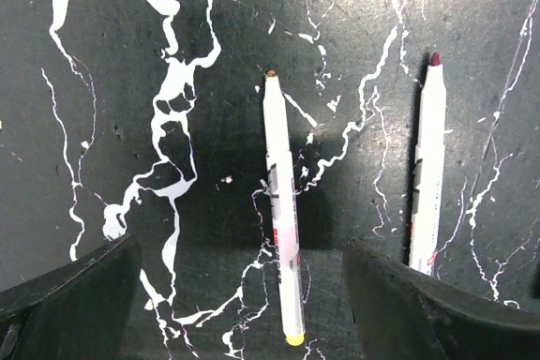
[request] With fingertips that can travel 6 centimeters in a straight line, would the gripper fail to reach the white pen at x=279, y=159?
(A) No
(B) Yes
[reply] A
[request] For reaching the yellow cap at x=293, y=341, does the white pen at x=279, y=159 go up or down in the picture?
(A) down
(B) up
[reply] A
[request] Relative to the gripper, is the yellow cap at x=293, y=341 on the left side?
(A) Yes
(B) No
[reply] B
